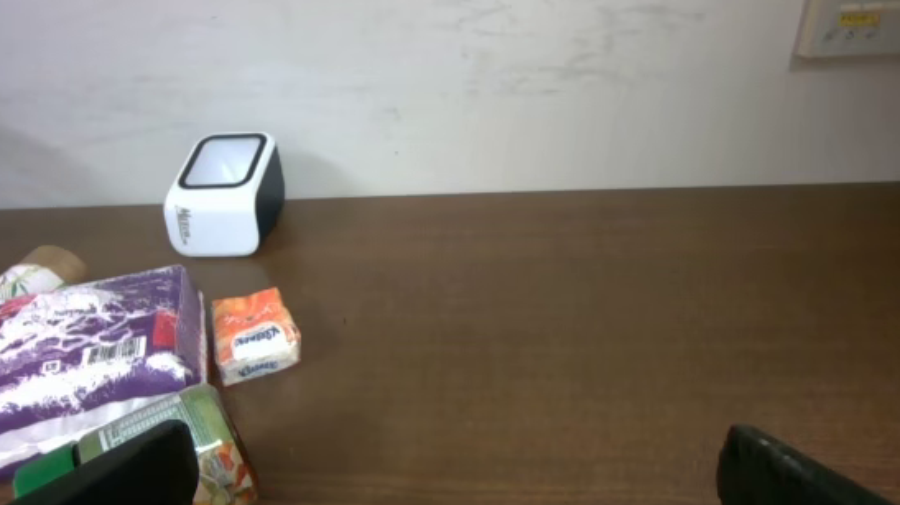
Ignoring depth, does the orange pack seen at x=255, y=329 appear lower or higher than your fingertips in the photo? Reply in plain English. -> In the photo, the orange pack seen at x=255, y=329 appears higher than the fingertips.
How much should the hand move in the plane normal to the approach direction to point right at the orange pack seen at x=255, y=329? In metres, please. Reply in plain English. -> The alignment correction needed for the orange pack seen at x=255, y=329 in the gripper's frame is 0.140 metres to the left and 0.130 metres down.
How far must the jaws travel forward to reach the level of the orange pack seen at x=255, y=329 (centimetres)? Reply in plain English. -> The approach depth from the fingertips to the orange pack seen at x=255, y=329 is about 24.3 centimetres.
